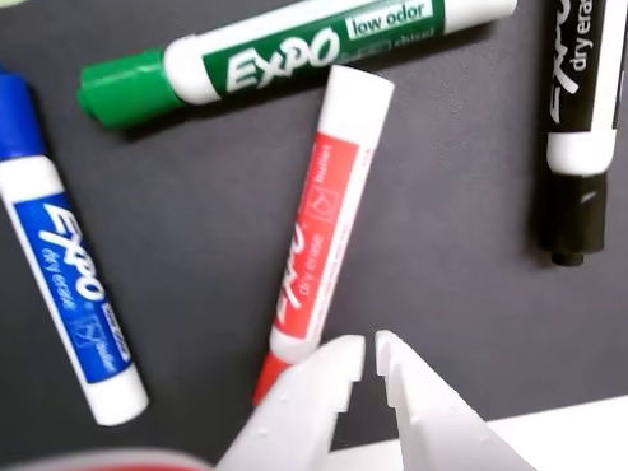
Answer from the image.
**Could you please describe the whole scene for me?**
Four Expo markers, in green, blue, red and black, are spread out on a dark grey surface. The white tips of a gripper reach in from the bottom edge, close to the red marker. Part of a rounded red object with a pale rim shows at the bottom left.

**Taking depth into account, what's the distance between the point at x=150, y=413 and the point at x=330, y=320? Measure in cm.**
About 9.5 cm.

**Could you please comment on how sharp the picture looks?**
The picture is somewhat soft and slightly blurry, though the larger lettering can still be read.

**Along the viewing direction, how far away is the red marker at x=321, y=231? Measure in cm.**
About 10.7 cm.

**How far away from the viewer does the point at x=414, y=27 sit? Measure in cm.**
About 9.6 cm.

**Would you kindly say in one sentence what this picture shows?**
It shows several differently coloured Expo markers lying on a dark surface, with a pale gripper at the bottom of the view.

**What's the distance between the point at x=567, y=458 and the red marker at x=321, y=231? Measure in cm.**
About 15.7 cm.

